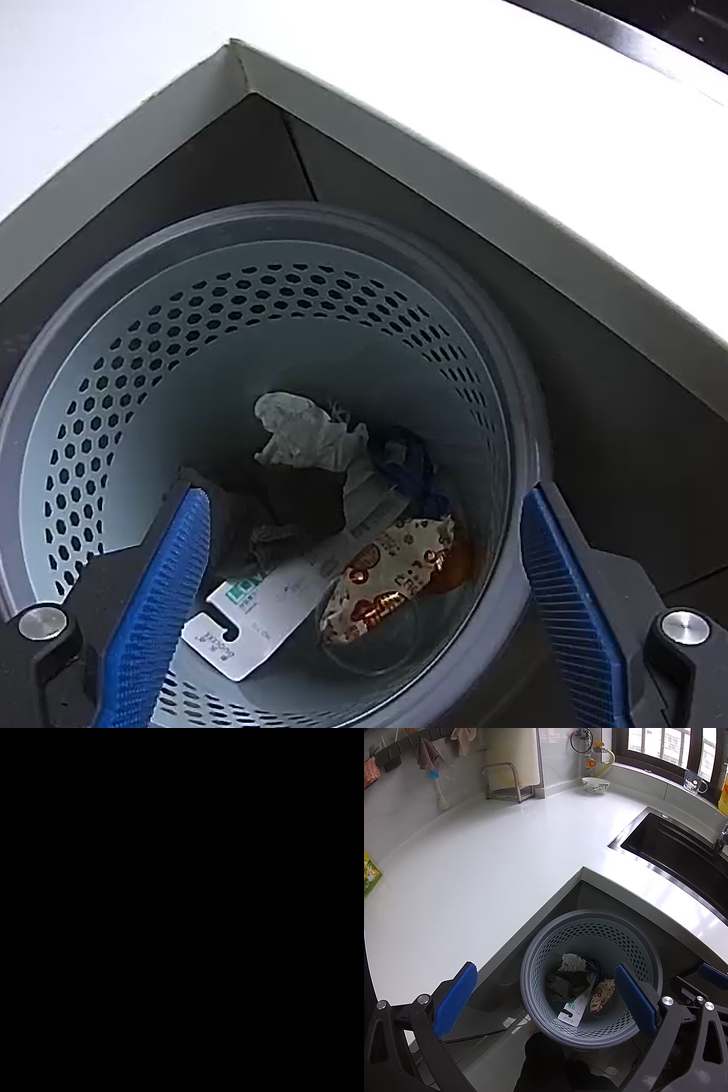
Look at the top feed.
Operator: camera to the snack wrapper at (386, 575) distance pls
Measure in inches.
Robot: Approx. 14.8 inches.
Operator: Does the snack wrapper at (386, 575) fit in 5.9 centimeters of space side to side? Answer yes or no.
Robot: Yes.
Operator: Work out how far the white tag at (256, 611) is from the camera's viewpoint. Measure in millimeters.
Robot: Approx. 373 millimeters.
